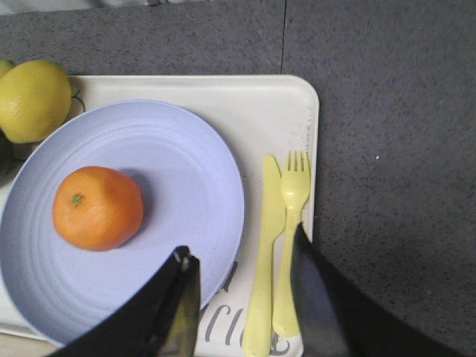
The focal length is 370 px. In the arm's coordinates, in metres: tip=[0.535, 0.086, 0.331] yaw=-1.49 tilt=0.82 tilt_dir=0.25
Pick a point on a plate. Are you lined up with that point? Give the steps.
Plate: pixel (63, 286)
Going straight down, the gripper lands at: (288, 314)
Offset right in the picture ≈ -0.195 m
Offset up in the picture ≈ 0.029 m
Picture right, in the arm's axes = (cos(yaw), sin(yaw)) = (cos(-1.49), sin(-1.49)) = (0.081, -0.997)
Picture up, in the arm's axes = (-sin(yaw), cos(yaw)) = (0.997, 0.081)
Move = offset right × picture right + offset up × picture up = -0.195 × (0.081, -0.997) + 0.029 × (0.997, 0.081) = (0.013, 0.197) m
New position = tip + move = (0.535, 0.086) + (0.013, 0.197) = (0.548, 0.283) m
Length of the move = √(0.013² + 0.197²) = 0.197 m
Lined up (within 0.02 m)? 0.197 ≥ 0.02, so no
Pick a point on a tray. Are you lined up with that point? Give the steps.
Tray: pixel (263, 115)
Going straight down, the gripper lands at: (288, 314)
Offset right in the picture ≈ -0.009 m
Offset up in the picture ≈ 0.176 m
Picture right, in the arm's axes = (cos(yaw), sin(yaw)) = (cos(-1.49), sin(-1.49)) = (0.081, -0.997)
Picture up, in the arm's axes = (-sin(yaw), cos(yaw)) = (0.997, 0.081)
Move = offset right × picture right + offset up × picture up = -0.009 × (0.081, -0.997) + 0.176 × (0.997, 0.081) = (0.175, 0.023) m
New position = tip + move = (0.535, 0.086) + (0.175, 0.023) = (0.710, 0.109) m
Length of the move = √(0.175² + 0.023²) = 0.177 m
Lined up (within 0.02 m)? 0.177 ≥ 0.02, so no
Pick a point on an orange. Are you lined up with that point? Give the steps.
Orange: pixel (98, 204)
Going straight down, the gripper lands at: (288, 314)
Offset right in the picture ≈ -0.131 m
Offset up in the picture ≈ 0.076 m
Picture right, in the arm's axes = (cos(yaw), sin(yaw)) = (cos(-1.49), sin(-1.49)) = (0.081, -0.997)
Picture up, in the arm's axes = (-sin(yaw), cos(yaw)) = (0.997, 0.081)
Move = offset right × picture right + offset up × picture up = -0.131 × (0.081, -0.997) + 0.076 × (0.997, 0.081) = (0.065, 0.137) m
New position = tip + move = (0.535, 0.086) + (0.065, 0.137) = (0.600, 0.223) m
Length of the move = √(0.065² + 0.137²) = 0.152 m
Lined up (within 0.02 m)? 0.152 ≥ 0.02, so no
